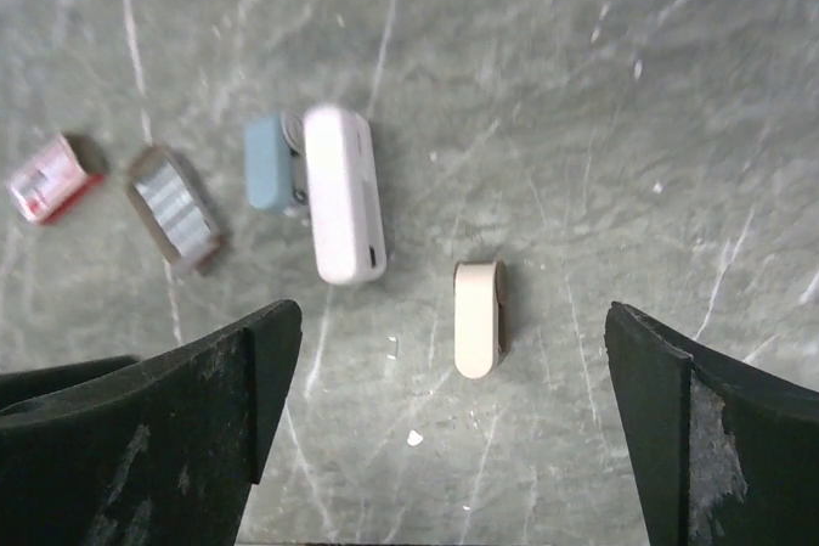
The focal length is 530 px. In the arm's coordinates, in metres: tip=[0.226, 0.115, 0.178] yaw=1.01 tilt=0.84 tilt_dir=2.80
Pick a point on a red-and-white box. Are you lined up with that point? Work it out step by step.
Red-and-white box: at (52, 180)
Going straight down, the gripper lands at: (534, 267)
Offset right in the image: about -0.349 m
Offset up in the image: about 0.058 m
Image right, in the arm's axes = (cos(yaw), sin(yaw)) = (cos(1.01), sin(1.01)) = (0.532, 0.847)
Image up, in the arm's axes = (-sin(yaw), cos(yaw)) = (-0.847, 0.532)
Move = offset right * image right + offset up * image up = -0.349 * (0.532, 0.847) + 0.058 * (-0.847, 0.532) = (-0.235, -0.265) m
New position = tip + move = (0.226, 0.115) + (-0.235, -0.265) = (-0.009, -0.150) m
Length of the move = sqrt((-0.235)^2 + (-0.265)^2) = 0.354 m
Lined up (within 0.02 m)? 0.354 >= 0.02, so no
